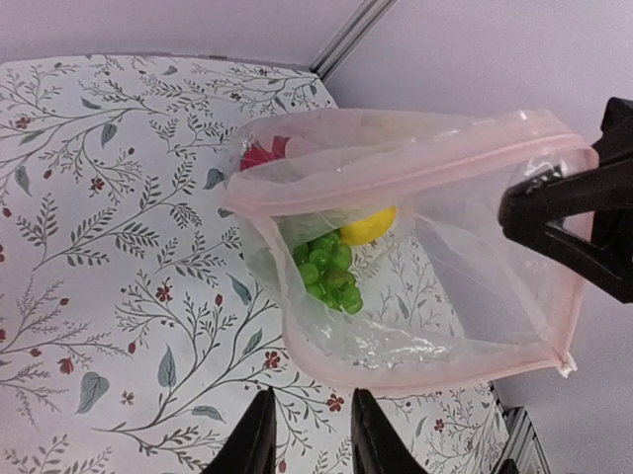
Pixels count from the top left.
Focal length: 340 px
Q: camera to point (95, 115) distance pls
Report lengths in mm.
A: It's roughly 274 millimetres from the lens.
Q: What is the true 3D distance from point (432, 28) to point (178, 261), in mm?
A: Somewhere around 494 millimetres.
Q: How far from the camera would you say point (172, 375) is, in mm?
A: Looks like 221 millimetres.
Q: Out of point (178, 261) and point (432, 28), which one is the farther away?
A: That's point (432, 28).
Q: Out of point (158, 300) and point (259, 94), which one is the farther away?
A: My answer is point (259, 94).
